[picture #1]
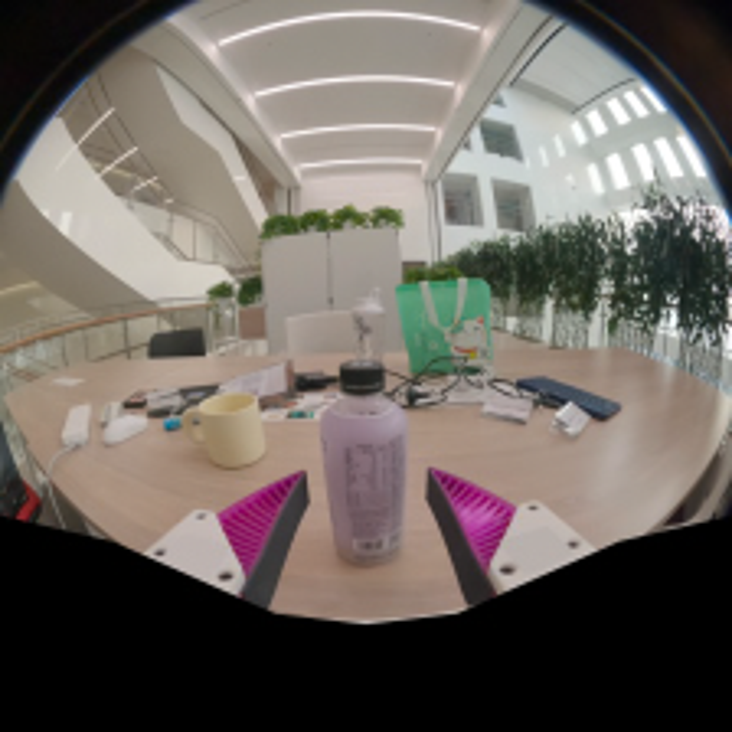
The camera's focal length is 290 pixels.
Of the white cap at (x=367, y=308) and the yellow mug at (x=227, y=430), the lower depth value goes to the yellow mug.
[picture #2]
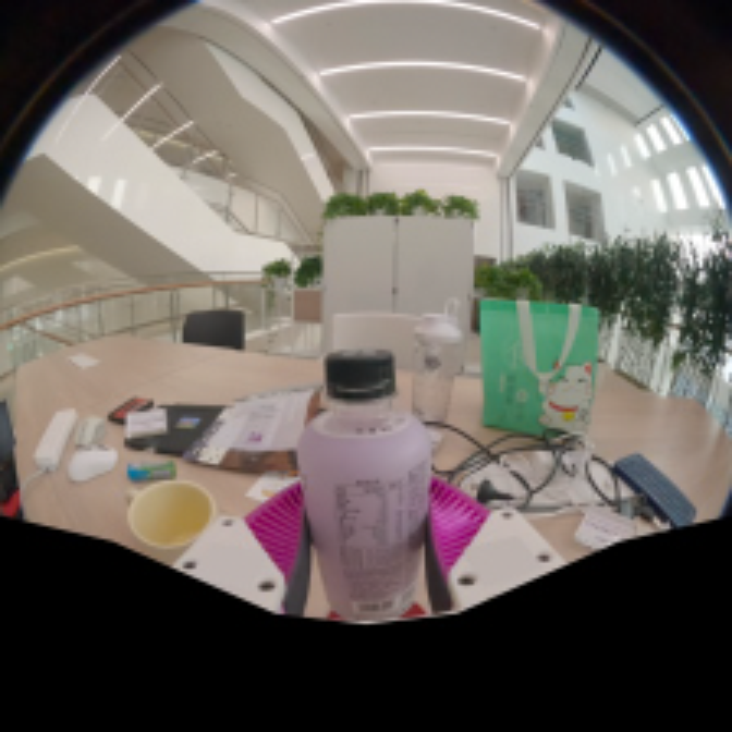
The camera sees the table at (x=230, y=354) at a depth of 1.010 metres.
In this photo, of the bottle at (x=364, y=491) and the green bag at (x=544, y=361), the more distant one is the green bag.
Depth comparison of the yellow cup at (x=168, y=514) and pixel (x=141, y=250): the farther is pixel (x=141, y=250).
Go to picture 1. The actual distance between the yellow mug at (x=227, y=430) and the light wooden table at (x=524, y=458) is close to 0.403 metres.
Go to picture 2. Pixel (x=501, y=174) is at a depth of 5.576 metres.
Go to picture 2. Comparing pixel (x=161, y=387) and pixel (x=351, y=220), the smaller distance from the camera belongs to pixel (x=161, y=387).
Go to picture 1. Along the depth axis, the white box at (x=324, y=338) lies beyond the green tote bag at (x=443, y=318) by 0.475 metres.
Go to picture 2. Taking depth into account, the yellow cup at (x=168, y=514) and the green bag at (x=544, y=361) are 0.601 metres apart.
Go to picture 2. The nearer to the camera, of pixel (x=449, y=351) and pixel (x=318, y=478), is pixel (x=318, y=478).
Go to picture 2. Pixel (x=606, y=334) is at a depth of 2.523 metres.
